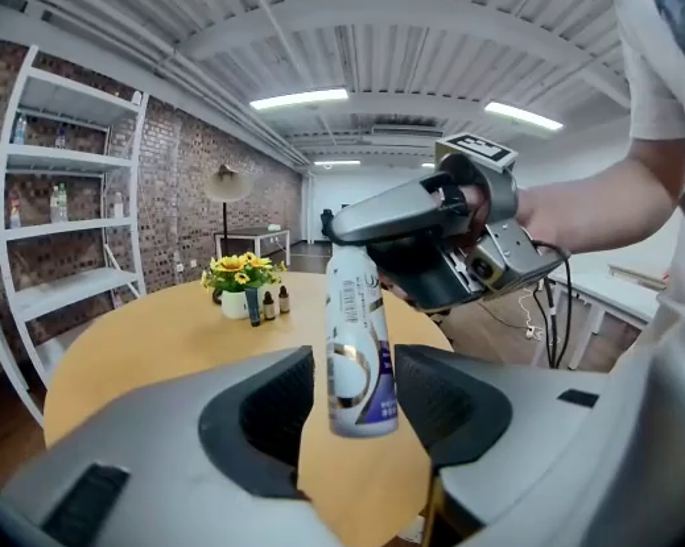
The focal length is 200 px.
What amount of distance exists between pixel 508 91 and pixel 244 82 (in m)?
3.942

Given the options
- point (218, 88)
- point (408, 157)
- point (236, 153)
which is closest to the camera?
point (218, 88)

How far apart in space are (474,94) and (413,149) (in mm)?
2498

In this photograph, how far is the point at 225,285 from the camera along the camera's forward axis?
51.8 centimetres

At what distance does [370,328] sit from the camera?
110mm

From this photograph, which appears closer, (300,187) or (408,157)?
(408,157)

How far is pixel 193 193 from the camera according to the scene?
7.287ft

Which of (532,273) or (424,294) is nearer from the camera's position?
(532,273)

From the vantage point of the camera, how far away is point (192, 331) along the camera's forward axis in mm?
448

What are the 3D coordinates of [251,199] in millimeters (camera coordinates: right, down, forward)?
(-1869, -1460, 3663)

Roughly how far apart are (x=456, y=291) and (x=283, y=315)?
20.62 inches

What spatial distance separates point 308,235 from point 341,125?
325.5 cm

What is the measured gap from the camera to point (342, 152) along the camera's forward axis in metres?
4.876

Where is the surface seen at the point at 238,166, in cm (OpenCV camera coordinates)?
(-193.0, -189.2, 306.6)

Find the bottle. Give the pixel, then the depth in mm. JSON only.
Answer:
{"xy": [359, 348], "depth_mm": 105}

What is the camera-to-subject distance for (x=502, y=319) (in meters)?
1.925

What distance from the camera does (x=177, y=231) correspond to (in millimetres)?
2077

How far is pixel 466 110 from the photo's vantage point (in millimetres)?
2052
